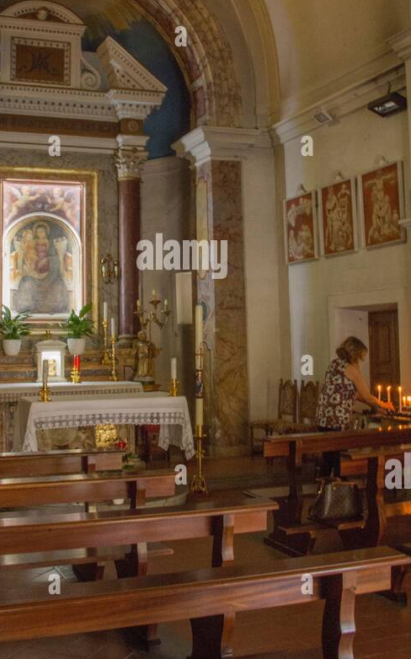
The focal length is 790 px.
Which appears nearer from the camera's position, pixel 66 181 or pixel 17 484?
pixel 17 484

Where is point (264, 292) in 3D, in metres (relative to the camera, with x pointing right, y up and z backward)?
(0.85, 0.54, -11.58)

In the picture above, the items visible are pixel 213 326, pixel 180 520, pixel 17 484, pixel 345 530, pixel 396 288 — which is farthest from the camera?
pixel 213 326

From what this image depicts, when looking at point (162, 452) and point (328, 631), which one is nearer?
point (328, 631)

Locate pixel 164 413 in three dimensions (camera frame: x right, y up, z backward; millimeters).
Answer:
(-458, -929, -8882)

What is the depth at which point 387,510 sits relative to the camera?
17.1ft

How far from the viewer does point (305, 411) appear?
1061 centimetres

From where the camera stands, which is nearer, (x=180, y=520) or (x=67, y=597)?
(x=67, y=597)

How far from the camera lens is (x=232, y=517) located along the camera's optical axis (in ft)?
12.7

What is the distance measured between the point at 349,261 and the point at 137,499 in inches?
240

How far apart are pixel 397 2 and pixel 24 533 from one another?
7.75m

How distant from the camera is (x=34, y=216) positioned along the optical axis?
1209 centimetres

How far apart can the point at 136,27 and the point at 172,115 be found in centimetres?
157

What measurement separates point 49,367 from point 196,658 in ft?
24.8

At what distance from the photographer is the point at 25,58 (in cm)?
1193

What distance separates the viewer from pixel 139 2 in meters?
12.0

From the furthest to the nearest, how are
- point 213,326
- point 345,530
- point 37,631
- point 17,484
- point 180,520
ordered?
point 213,326, point 345,530, point 17,484, point 180,520, point 37,631

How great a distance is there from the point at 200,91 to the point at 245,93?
689 millimetres

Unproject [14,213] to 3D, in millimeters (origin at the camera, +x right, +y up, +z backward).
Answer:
(-2924, 1777, -12015)

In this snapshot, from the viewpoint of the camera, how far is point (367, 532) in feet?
17.5

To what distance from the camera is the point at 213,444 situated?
11000 millimetres

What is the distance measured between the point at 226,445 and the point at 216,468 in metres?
1.09

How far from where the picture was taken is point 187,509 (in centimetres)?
372
